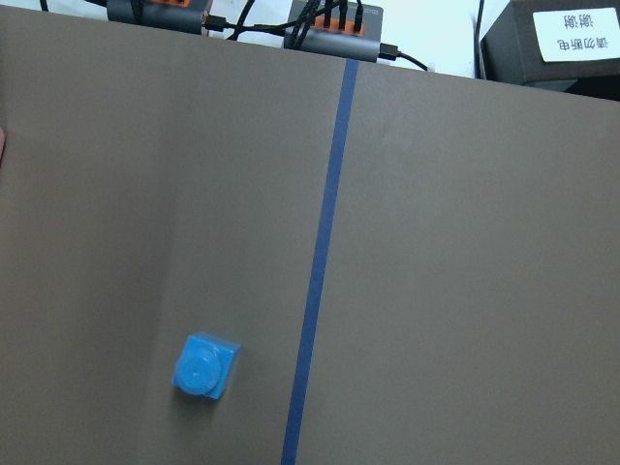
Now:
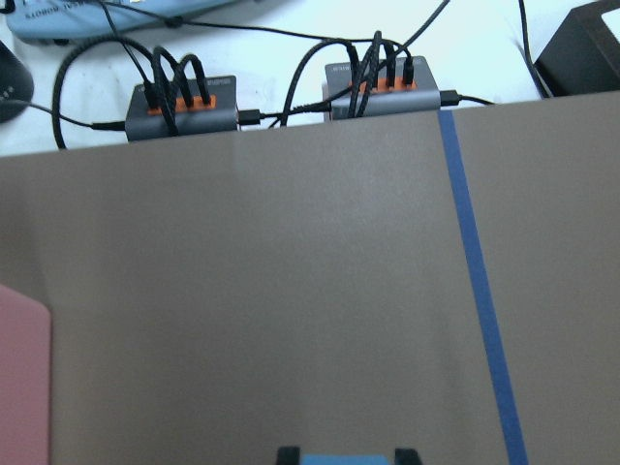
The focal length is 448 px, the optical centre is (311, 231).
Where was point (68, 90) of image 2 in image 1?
out of view
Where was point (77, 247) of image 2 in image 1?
[36, 92]
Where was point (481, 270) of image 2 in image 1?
[333, 192]
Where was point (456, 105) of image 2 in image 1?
[392, 60]
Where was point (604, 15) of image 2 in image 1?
[534, 14]
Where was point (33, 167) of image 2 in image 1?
[15, 19]
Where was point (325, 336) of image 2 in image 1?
[201, 207]
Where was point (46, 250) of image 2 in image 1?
[12, 88]
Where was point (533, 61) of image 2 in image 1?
[480, 38]
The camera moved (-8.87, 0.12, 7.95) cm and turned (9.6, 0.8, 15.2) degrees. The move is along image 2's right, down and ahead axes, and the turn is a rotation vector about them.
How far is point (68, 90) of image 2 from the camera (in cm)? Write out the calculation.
Match in image 1: out of view, so can't triangulate
Estimated depth ≈ 42.9 cm
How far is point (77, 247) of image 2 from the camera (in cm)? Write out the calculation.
Match in image 1: (36, 92)
Lens distortion: small
Corrected for the turn = (36, 92) rotated by (-9.6, -0.8, -15.2) degrees = (17, 245)
Parallax in x = 17 - 77 = -60 px
Pixels from centre = 17 - 311 = -294 px
Depth = (focal length * move right - pixels from centre * move ahead) / parallax = (448 * (-8.87) - (-294) * 7.95) / (-60) = (-3973.76 - (-2337.3)) / (-60) = -1636.46 / (-60) = 27.3 cm
